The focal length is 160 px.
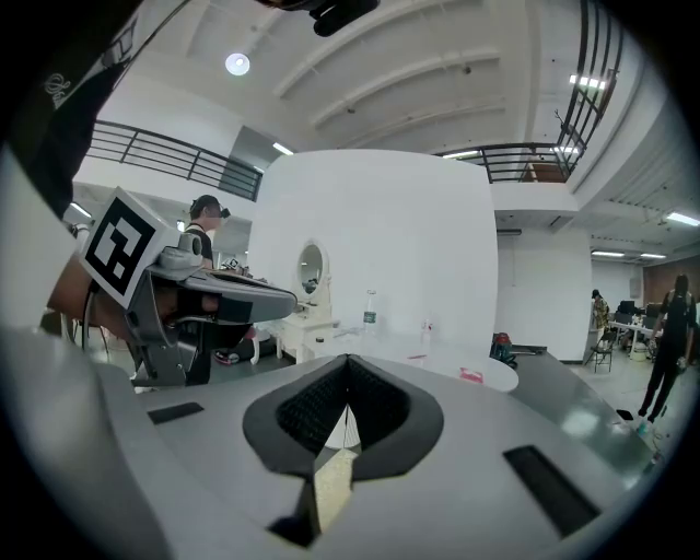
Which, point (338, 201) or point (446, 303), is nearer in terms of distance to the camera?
point (446, 303)

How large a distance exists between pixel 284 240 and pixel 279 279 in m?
0.57

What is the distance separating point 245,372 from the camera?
1.41m

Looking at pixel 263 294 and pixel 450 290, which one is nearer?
pixel 263 294

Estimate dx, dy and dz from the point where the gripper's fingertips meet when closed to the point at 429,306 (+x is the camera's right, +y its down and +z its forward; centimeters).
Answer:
(52.7, 14.9, 93.3)

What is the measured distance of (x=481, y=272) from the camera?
0.88 meters

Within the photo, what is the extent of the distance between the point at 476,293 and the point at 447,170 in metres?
0.96

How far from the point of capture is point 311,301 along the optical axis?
169.9 cm

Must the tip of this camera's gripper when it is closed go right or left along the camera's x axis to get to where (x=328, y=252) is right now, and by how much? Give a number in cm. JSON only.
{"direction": "left", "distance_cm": 23.4}

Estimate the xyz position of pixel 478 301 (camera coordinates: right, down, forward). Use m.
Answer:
(0.783, 0.152, 0.869)

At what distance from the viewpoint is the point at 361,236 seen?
1.46 metres

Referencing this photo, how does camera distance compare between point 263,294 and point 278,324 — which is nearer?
point 263,294

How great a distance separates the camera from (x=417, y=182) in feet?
3.95

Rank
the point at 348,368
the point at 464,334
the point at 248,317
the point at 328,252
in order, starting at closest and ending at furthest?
1. the point at 348,368
2. the point at 248,317
3. the point at 464,334
4. the point at 328,252

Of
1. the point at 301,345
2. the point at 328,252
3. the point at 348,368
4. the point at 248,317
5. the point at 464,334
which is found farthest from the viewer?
the point at 328,252

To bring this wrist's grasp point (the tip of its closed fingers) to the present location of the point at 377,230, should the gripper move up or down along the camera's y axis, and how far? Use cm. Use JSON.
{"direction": "up", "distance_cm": 45.0}

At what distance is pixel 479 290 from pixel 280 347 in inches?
89.57

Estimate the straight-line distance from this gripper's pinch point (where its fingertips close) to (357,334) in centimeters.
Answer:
109.5

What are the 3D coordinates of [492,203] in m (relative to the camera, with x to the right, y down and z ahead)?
(0.958, -0.496, 0.865)

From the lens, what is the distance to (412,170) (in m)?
1.24

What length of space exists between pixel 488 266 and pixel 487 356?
557 millimetres

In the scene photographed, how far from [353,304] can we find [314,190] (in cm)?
160.1

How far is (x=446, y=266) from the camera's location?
1.01 metres

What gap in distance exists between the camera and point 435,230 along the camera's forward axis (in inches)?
42.42

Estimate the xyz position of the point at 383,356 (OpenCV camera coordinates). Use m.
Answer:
(0.167, 0.421, 0.818)

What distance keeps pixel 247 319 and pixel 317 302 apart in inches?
60.66

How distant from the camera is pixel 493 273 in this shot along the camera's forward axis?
83.6cm
